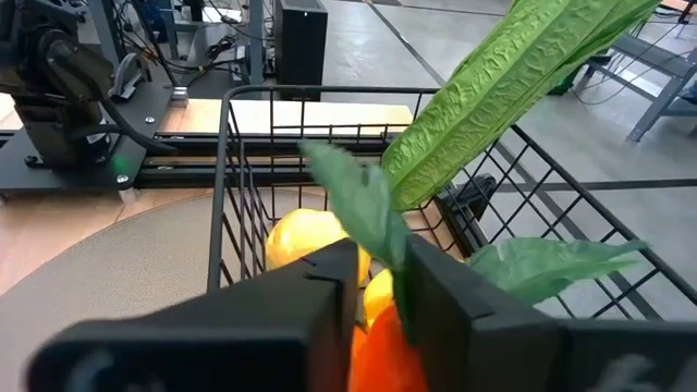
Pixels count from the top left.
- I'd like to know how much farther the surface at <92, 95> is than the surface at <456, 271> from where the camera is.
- 21.7cm
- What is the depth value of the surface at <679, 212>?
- 194.8cm
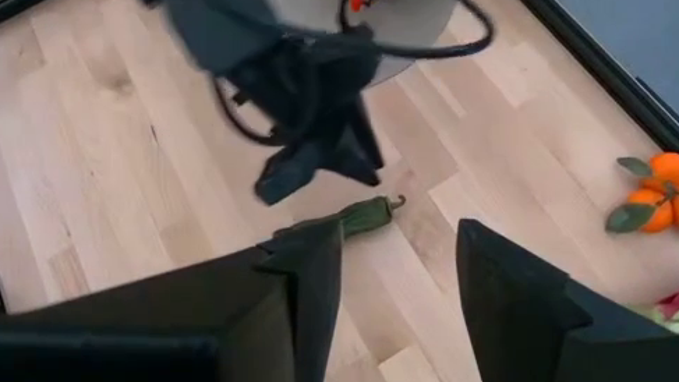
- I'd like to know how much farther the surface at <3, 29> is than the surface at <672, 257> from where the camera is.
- 20.4cm
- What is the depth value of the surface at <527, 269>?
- 7.8cm
